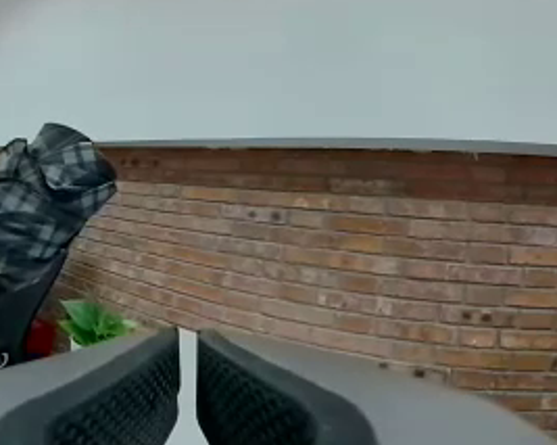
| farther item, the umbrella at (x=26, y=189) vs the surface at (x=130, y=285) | The surface at (x=130, y=285). |
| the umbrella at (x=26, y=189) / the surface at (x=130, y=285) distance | 1.26 meters. |
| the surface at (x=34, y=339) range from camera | 1.24 meters. |
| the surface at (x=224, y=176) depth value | 1.21 meters. |
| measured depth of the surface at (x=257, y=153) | 1.18 meters. |
